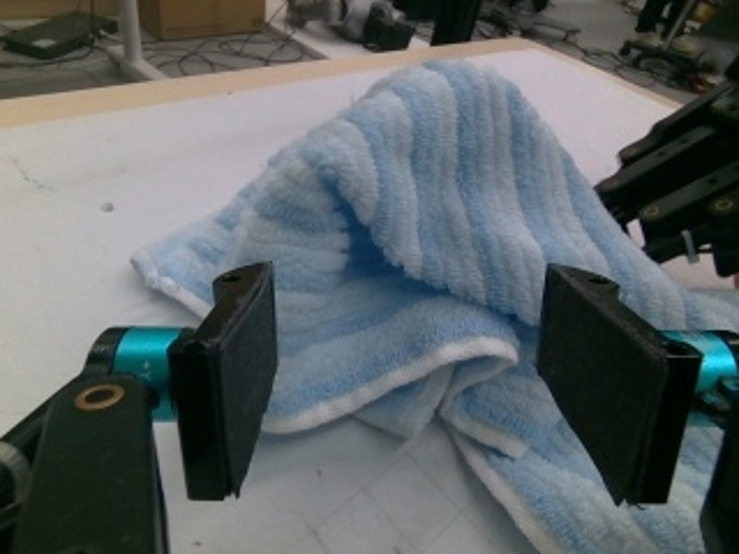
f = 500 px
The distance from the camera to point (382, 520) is 5.7 inches.
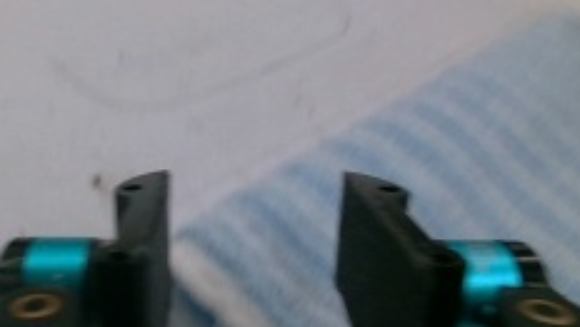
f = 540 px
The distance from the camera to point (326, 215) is 6.5 inches.
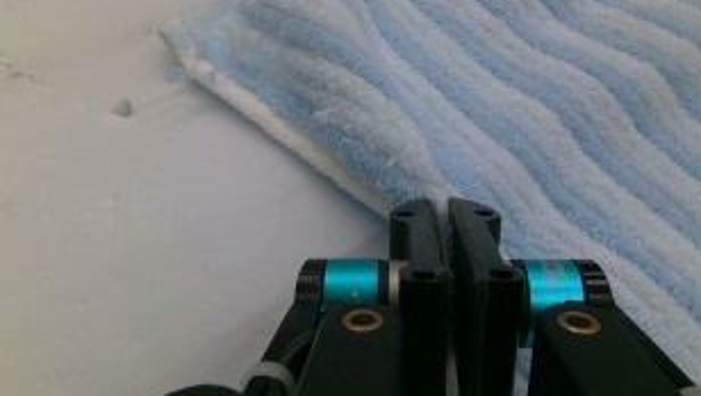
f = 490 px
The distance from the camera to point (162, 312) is 4.3 inches.
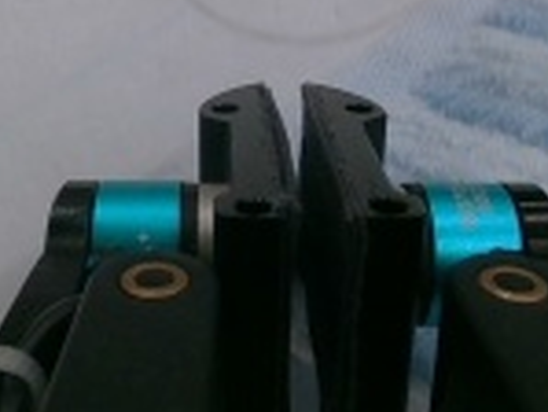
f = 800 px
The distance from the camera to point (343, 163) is 3.3 inches.
